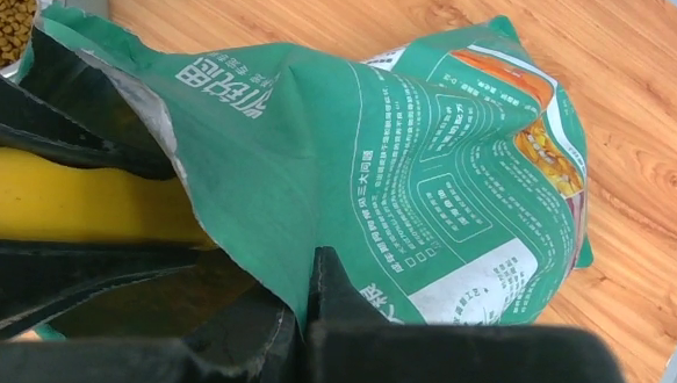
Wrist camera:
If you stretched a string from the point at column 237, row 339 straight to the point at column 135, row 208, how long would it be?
79mm.
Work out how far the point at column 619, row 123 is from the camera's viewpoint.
481mm.
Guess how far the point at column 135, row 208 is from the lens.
142mm.
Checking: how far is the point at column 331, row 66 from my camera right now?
160mm.
